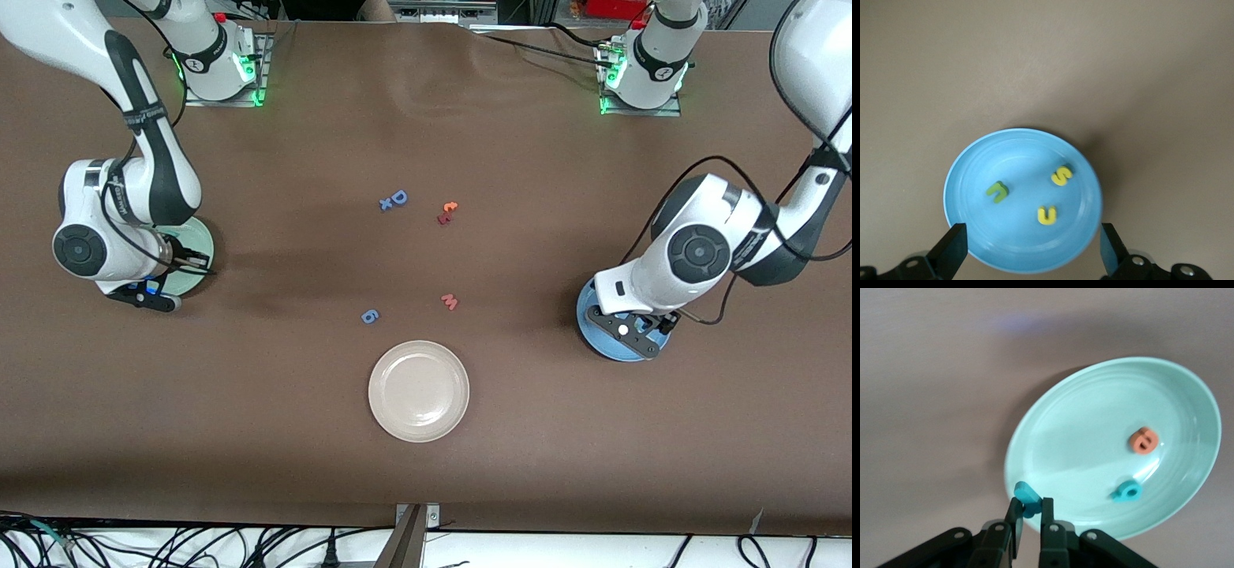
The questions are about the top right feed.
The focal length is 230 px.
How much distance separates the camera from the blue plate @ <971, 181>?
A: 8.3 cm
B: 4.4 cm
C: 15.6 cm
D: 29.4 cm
D: 29.4 cm
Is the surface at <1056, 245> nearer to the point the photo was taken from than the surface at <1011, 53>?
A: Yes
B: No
B: No
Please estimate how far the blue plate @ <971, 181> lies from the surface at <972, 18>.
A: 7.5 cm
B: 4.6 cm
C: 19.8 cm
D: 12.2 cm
C: 19.8 cm
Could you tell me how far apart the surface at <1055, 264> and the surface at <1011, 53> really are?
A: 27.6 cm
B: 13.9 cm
A: 27.6 cm
